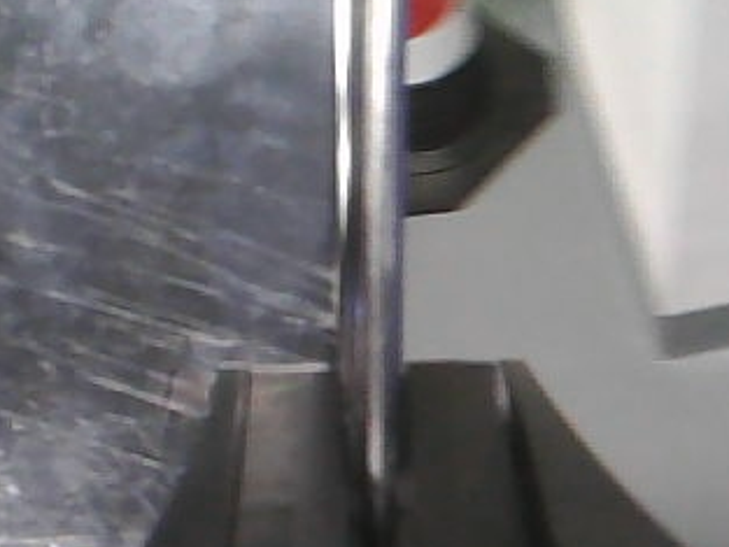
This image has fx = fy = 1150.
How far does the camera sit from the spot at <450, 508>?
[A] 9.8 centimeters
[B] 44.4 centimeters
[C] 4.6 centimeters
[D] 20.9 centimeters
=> A
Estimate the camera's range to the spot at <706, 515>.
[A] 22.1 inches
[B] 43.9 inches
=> B
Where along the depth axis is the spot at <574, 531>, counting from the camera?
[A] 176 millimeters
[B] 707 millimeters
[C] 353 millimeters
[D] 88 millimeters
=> D
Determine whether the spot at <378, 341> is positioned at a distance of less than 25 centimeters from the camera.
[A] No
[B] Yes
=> B
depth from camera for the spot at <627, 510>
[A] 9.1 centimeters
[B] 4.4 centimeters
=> A
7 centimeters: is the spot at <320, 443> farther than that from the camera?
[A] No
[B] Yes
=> B
